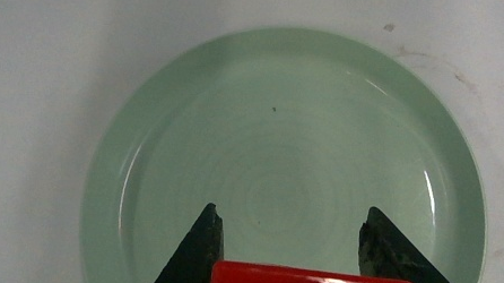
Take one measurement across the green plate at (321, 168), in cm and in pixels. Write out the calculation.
True span: about 19.8 cm
Opposite edges: (83, 191), (471, 154)
Span in pixels = sqrt((471 - 83)^2 + (191 - 154)^2) = 390 px
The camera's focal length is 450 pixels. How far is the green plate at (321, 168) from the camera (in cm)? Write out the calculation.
Depth = focal length * true span / span in pixels = 450 * 19.8 / 390 = 22.8 cm
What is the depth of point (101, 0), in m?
0.306
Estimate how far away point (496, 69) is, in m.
0.246
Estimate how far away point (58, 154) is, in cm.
25.5
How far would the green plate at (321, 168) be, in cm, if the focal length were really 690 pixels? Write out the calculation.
Depth = focal length * true span / span in pixels = 690 * 19.8 / 390 = 35.0 cm
